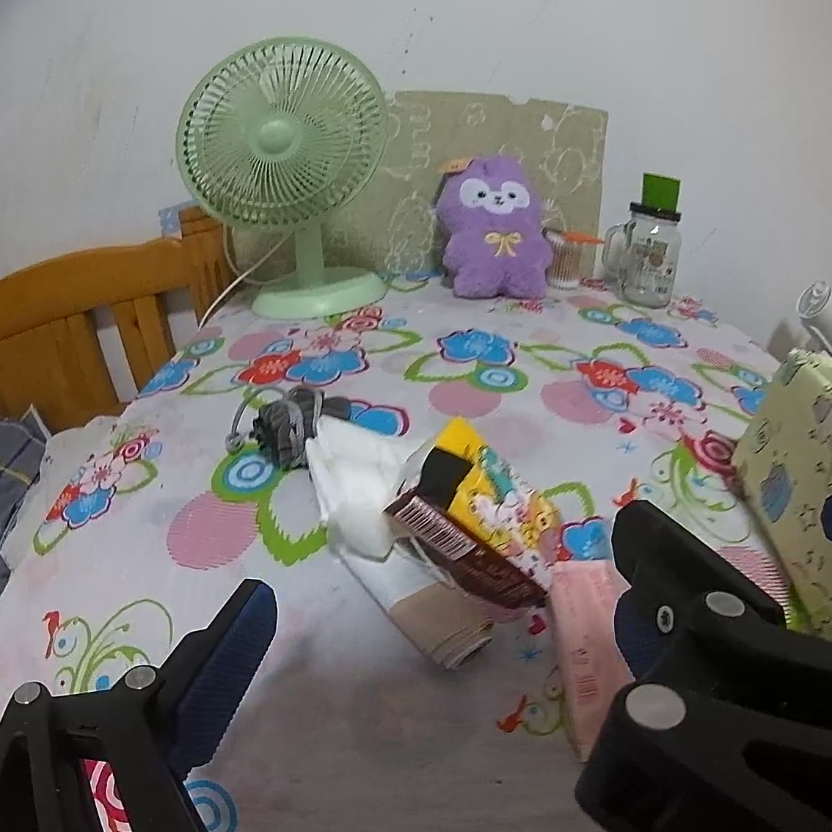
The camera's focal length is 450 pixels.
**Question:** Moving at the same steady speed straight from the camera, which could the gripper reach last, the green lid or the yellow cartoon tissue pack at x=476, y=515?
**Answer:** the green lid

**Question:** Once the picture is rotated 180 degrees, which would have the smaller top-origin y pixel value, the purple plush or the yellow cartoon tissue pack?
**Answer:** the yellow cartoon tissue pack

**Question:** Which direction, right or left, must x grow across the image so that the yellow cartoon tissue pack gets a larger x than the green lid?
**Answer:** left

**Question:** If the purple plush is ranked as less distant from the camera than the yellow cartoon tissue pack, is that ranking wrong or correct?
**Answer:** wrong

**Question:** If the green lid were pushed to the left in the image, would it end up nearer the photo's centre?
**Answer:** yes

**Question:** If the robot kept only the right half of the image, would the pink packet at x=582, y=597 still be visible?
**Answer:** yes

